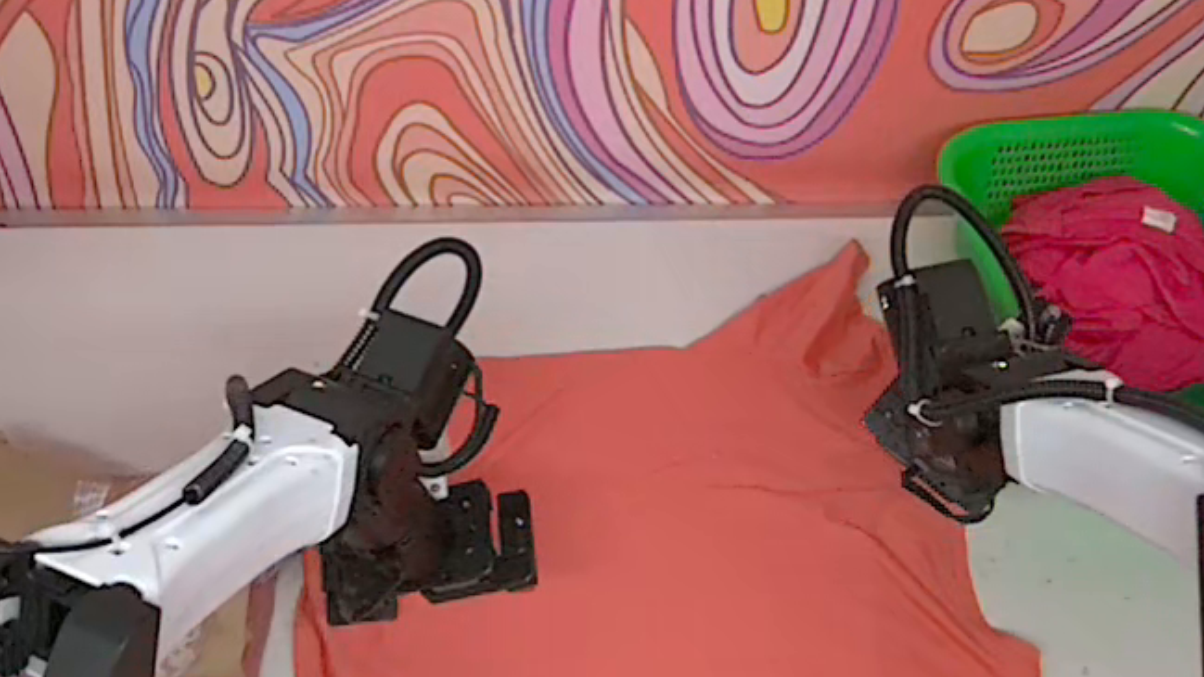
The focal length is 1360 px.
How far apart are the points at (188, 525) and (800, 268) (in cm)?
76.2
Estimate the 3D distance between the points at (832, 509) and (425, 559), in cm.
34.9
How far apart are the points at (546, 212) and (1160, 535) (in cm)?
74.7
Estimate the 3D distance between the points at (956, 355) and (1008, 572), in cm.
26.8
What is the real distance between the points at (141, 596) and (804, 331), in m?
0.731
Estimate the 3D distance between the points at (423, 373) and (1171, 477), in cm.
39.0
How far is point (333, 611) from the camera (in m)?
0.873
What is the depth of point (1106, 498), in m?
0.667
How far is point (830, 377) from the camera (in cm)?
111.7
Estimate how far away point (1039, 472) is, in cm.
71.9
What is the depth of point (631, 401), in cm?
109.9
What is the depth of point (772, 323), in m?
1.139
